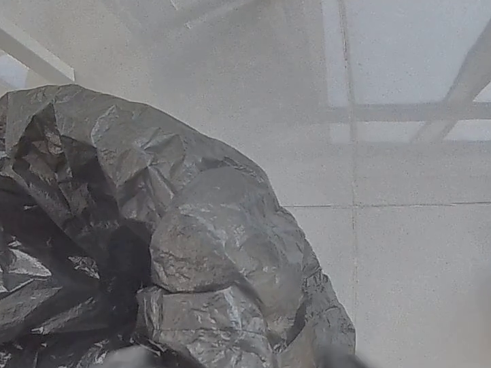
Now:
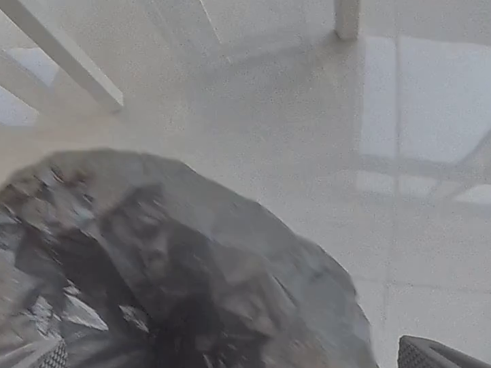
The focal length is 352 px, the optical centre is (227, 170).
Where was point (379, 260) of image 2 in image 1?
[344, 188]
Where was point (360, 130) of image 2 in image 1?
[308, 62]
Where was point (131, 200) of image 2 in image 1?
[37, 132]
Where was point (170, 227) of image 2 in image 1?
[68, 147]
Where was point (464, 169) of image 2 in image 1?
[420, 85]
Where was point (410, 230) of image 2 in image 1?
[371, 153]
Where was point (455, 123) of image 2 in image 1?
[405, 41]
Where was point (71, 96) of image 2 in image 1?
[27, 82]
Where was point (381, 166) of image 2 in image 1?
[333, 94]
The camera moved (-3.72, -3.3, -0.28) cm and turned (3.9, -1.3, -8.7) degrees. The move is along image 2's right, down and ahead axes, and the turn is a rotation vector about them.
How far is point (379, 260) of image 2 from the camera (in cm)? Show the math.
In image 1: (344, 188)
Lens distortion: too large to triangulate
Depth ~ 32.8 cm
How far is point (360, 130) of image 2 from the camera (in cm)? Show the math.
In image 1: (308, 62)
Lens distortion: too large to triangulate
Depth ~ 38.1 cm
